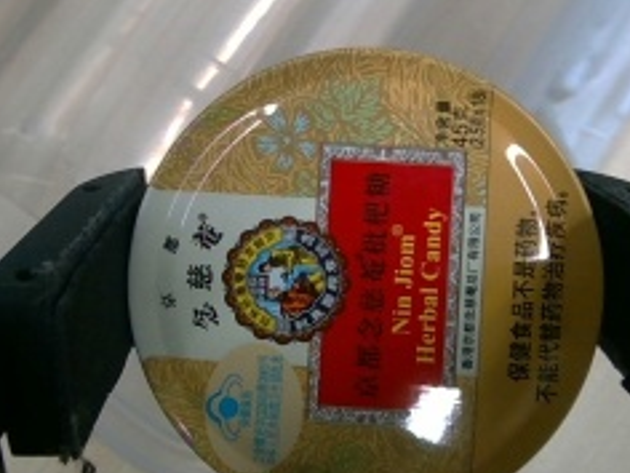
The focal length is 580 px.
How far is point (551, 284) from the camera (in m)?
0.08
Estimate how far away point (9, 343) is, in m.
0.07
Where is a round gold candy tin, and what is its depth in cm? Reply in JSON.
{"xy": [369, 268], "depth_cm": 8.0}
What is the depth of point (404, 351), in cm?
8.0
